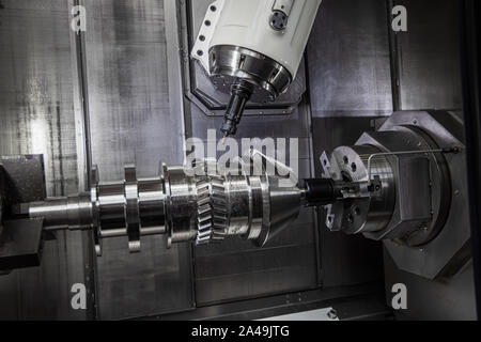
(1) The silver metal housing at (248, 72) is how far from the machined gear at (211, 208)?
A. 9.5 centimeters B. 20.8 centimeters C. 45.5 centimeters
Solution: C
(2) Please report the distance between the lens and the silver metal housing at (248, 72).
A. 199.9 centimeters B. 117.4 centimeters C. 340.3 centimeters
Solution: B
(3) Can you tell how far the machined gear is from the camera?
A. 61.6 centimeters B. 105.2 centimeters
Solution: B
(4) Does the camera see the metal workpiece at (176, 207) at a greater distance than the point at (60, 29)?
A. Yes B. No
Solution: B
